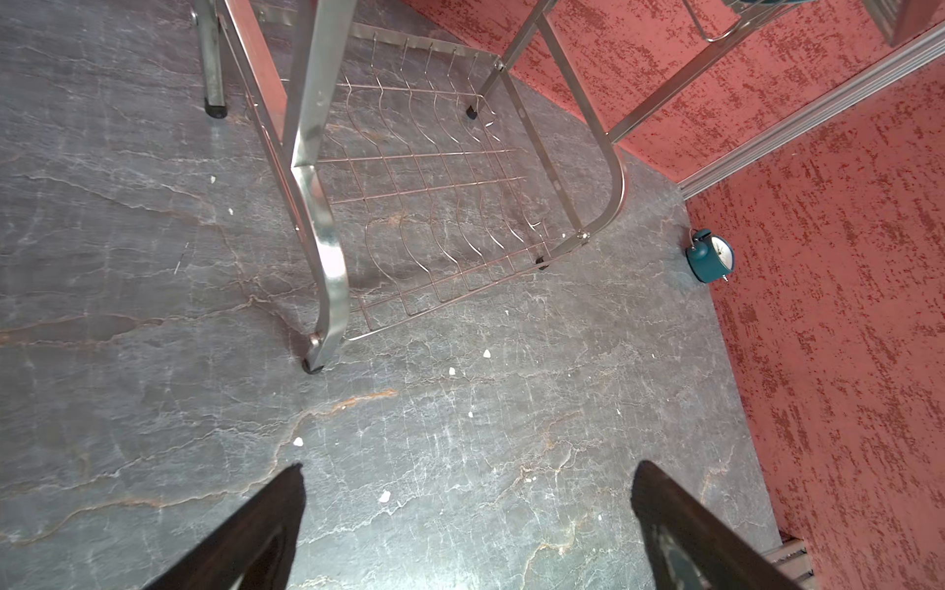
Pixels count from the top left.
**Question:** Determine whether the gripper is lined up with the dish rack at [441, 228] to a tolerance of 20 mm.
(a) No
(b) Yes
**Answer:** a

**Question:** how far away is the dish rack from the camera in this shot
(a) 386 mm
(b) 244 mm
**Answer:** a

